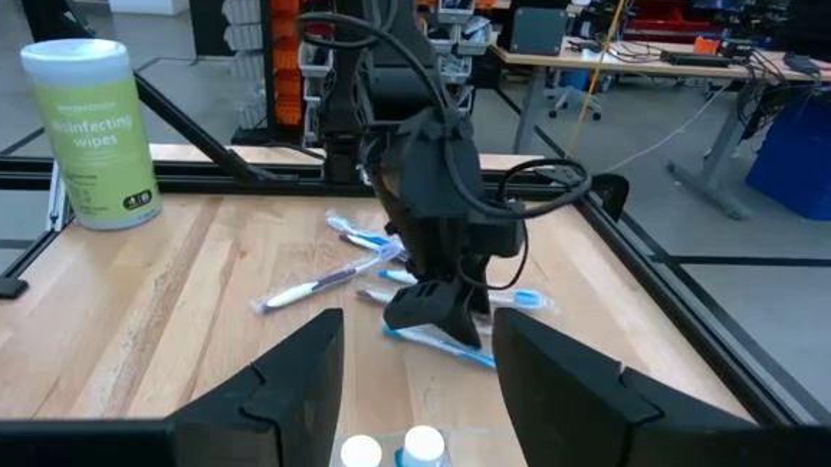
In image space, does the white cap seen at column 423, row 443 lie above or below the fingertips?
below
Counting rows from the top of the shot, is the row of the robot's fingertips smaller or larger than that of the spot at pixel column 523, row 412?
smaller
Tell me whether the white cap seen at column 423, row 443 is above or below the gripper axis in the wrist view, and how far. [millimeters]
141 down
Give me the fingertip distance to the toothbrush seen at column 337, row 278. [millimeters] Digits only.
421
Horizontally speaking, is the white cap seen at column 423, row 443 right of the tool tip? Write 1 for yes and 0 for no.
1
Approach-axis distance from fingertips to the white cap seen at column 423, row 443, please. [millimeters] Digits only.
110
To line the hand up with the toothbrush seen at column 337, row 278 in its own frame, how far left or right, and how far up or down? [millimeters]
52 left, 164 down
